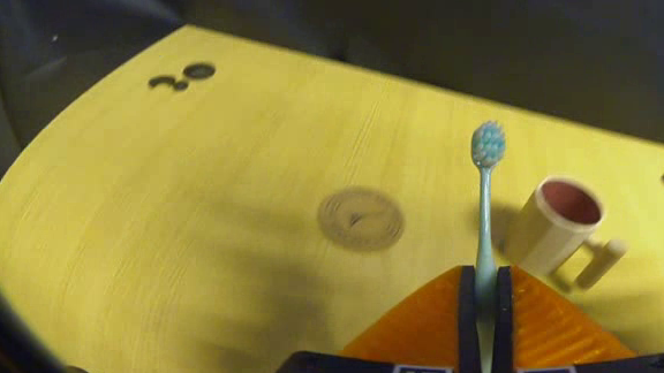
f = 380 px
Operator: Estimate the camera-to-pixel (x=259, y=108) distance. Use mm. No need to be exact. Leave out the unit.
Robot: 524
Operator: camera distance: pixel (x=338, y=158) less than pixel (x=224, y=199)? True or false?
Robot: False.
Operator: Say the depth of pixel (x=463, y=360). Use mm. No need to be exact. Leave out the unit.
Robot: 81
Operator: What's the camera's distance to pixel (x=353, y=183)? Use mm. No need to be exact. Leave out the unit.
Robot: 445
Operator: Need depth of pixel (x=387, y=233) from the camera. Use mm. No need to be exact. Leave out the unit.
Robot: 396
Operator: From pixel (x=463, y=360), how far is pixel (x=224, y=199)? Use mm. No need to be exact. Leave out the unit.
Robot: 359
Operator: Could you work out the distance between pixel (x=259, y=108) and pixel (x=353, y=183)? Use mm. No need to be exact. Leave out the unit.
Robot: 194
